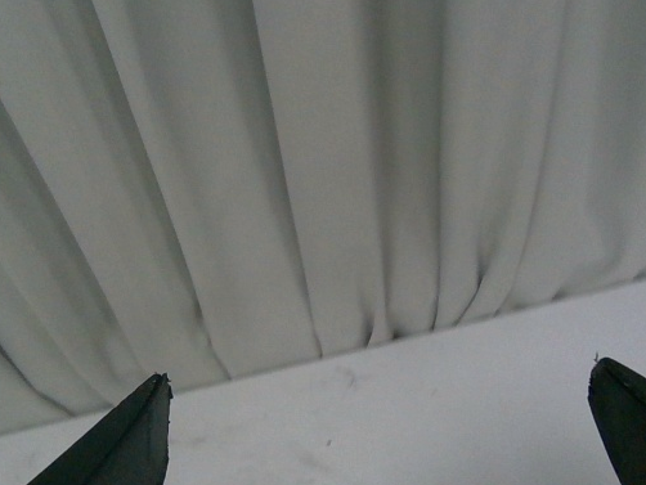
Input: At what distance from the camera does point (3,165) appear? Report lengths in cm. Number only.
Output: 35.9
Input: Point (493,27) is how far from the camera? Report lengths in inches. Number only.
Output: 13.5
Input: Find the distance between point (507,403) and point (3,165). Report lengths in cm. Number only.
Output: 44.8
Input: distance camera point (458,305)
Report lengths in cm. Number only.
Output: 51.1
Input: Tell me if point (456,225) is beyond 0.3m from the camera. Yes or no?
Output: Yes.
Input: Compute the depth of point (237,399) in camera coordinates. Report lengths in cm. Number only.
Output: 51.6
